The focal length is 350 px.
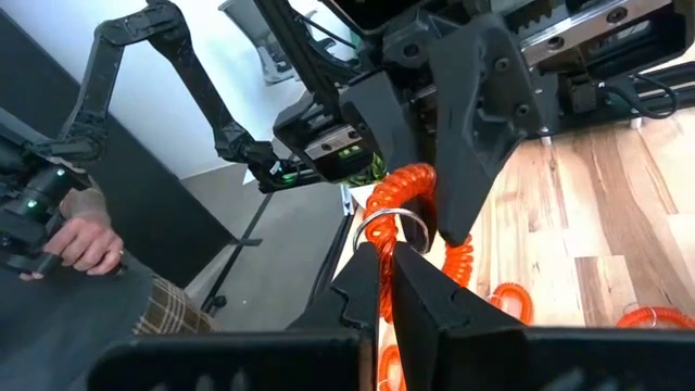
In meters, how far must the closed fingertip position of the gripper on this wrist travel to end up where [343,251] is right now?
0.46

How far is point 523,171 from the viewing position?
19.95 inches

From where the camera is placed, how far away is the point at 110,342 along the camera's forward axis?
2.387ft

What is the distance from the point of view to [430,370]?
2.52 inches

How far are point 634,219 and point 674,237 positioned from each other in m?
0.04

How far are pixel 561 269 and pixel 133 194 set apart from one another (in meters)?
2.15

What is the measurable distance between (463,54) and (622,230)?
14.35 inches

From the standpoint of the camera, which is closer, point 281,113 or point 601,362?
point 601,362

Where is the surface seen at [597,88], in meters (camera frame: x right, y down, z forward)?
(0.345, -0.152, 0.493)

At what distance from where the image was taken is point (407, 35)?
0.16 meters

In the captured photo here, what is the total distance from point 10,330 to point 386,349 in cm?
66.6

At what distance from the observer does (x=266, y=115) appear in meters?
3.45

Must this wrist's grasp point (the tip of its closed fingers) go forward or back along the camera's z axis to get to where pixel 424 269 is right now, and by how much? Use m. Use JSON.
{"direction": "back", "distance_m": 0.026}

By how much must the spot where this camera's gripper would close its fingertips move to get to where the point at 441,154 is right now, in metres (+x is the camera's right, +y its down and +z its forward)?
(0.021, -0.033, 0.019)

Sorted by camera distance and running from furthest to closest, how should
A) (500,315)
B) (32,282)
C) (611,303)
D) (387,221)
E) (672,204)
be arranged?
(32,282)
(672,204)
(611,303)
(387,221)
(500,315)

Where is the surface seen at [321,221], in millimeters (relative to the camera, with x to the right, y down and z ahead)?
(-199, 158, 2206)

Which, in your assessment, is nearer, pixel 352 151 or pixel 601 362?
pixel 601 362

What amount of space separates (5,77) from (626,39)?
6.884 ft

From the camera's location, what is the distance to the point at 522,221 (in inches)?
17.65

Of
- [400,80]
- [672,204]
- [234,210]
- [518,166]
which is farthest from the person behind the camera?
[234,210]

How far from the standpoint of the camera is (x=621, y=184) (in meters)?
0.42

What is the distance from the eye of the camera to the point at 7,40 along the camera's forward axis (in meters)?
1.47

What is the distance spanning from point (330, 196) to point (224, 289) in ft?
2.92

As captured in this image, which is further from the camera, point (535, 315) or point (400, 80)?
point (535, 315)

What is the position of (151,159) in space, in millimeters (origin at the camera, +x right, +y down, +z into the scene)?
(-1158, -210, 2000)

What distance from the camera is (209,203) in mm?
3185

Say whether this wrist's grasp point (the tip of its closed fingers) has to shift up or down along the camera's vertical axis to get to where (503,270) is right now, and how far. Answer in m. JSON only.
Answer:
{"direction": "down", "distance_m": 0.070}
